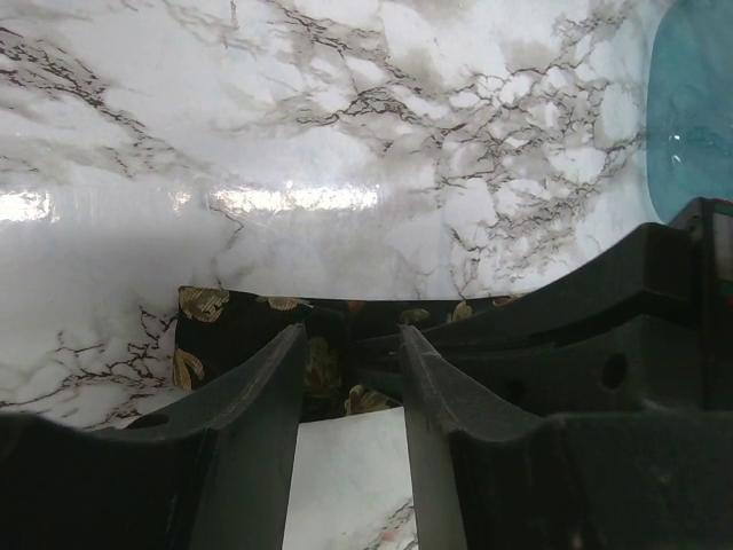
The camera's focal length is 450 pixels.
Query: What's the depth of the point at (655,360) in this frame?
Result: 8.6 centimeters
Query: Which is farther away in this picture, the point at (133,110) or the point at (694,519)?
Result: The point at (133,110)
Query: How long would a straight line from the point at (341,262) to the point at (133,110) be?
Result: 9.9 centimeters
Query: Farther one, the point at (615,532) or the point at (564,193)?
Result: The point at (564,193)
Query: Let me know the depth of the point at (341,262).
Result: 20.4 centimeters
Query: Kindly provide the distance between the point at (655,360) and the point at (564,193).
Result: 24.8 centimeters
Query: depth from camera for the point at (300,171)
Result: 18.9 centimeters
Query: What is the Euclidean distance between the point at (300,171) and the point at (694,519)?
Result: 17.9 centimeters
